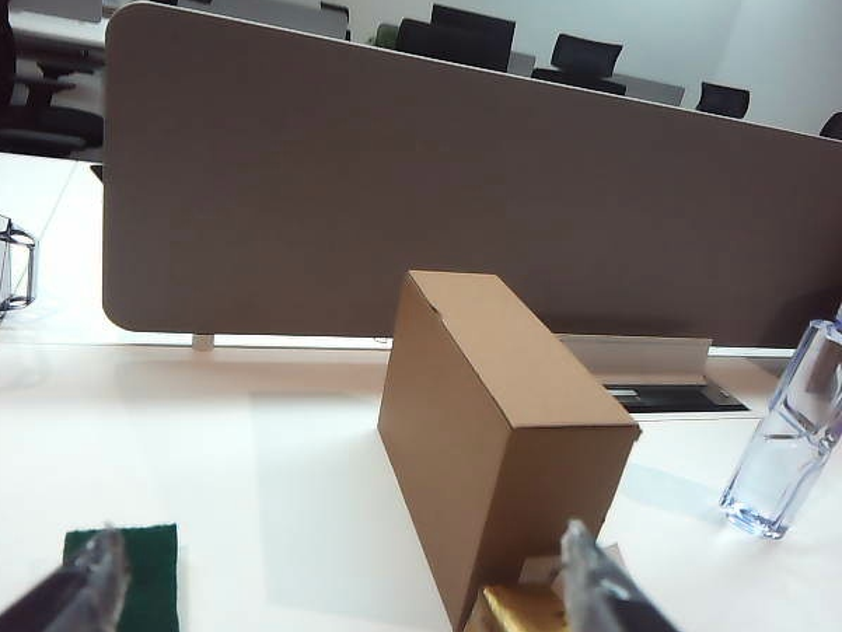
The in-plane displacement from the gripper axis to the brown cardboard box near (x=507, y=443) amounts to 6.8 centimetres right and 17.9 centimetres down.
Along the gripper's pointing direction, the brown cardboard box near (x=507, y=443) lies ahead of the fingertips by 22.5 centimetres.
